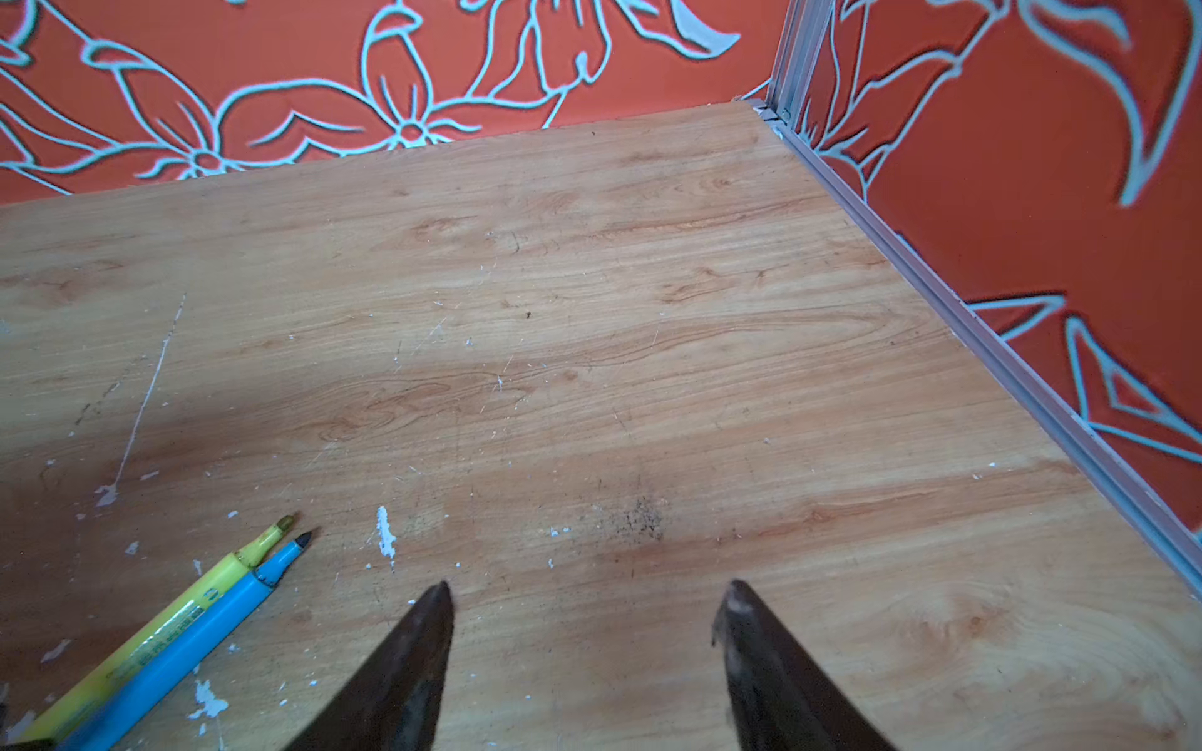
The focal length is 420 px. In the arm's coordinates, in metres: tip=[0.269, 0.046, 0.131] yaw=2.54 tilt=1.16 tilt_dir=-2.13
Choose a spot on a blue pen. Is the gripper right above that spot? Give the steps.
Blue pen: at (144, 692)
Where the gripper would land: (607, 667)
Gap right in the picture ≈ -0.199 m
Gap up in the picture ≈ -0.007 m
Picture right, in the arm's axes = (cos(yaw), sin(yaw)) = (cos(2.54), sin(2.54)) = (-0.824, 0.566)
Picture up, in the arm's axes = (-sin(yaw), cos(yaw)) = (-0.566, -0.824)
Move = gap right × picture right + gap up × picture up = -0.199 × (-0.824, 0.566) + (-0.007) × (-0.566, -0.824) = (0.168, -0.107) m
Goal = tip + move = (0.269, 0.046) + (0.168, -0.107) = (0.437, -0.061) m
Length of the move = √(0.168² + (-0.107)²) = 0.199 m
Lined up (within 0.02 m)? 0.199 ≥ 0.02, so no
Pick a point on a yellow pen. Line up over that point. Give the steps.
Yellow pen: at (148, 643)
Where the gripper would land: (607, 667)
Gap right in the picture ≈ -0.207 m
Gap up in the picture ≈ 0.010 m
Picture right, in the arm's axes = (cos(yaw), sin(yaw)) = (cos(2.54), sin(2.54)) = (-0.824, 0.566)
Picture up, in the arm's axes = (-sin(yaw), cos(yaw)) = (-0.566, -0.824)
Move = gap right × picture right + gap up × picture up = -0.207 × (-0.824, 0.566) + 0.010 × (-0.566, -0.824) = (0.165, -0.125) m
Goal = tip + move = (0.269, 0.046) + (0.165, -0.125) = (0.434, -0.079) m
Length of the move = √(0.165² + (-0.125)²) = 0.207 m
Lined up to begin with (within 0.02 m)? 0.207 ≥ 0.02, so no
